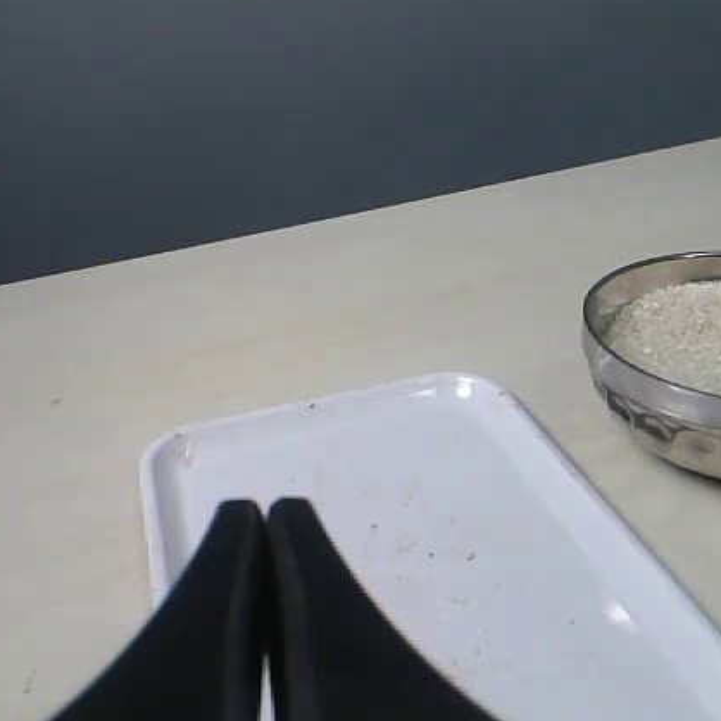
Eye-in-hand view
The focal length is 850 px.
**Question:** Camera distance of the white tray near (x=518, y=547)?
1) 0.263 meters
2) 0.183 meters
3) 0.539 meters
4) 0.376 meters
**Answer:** 4

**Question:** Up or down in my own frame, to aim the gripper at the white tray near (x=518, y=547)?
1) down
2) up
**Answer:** 1

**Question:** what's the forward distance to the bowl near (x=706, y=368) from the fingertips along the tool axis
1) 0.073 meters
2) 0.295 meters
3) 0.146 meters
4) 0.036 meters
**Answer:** 2

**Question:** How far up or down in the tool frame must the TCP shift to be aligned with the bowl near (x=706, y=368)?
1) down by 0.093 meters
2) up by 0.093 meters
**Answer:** 1

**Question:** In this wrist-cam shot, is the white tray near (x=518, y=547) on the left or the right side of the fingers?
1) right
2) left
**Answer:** 1

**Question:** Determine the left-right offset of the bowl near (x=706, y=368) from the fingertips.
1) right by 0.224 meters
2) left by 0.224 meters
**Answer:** 1

